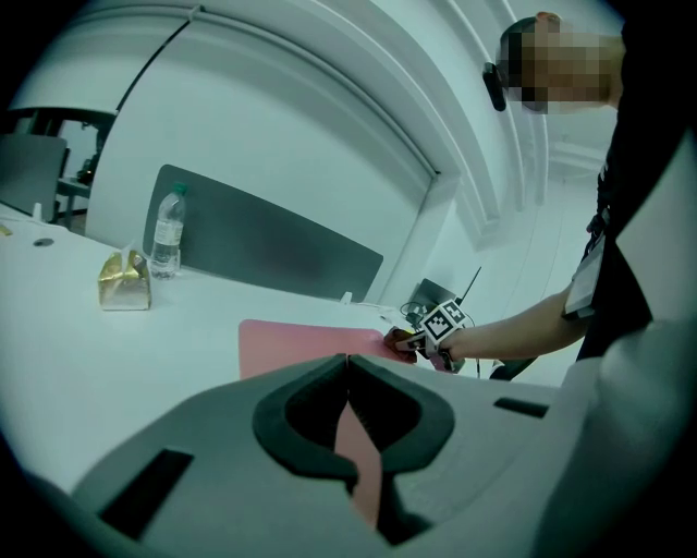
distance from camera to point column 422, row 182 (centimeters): 104.3
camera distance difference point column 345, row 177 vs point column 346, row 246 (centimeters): 16.4
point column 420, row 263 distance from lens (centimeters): 105.4
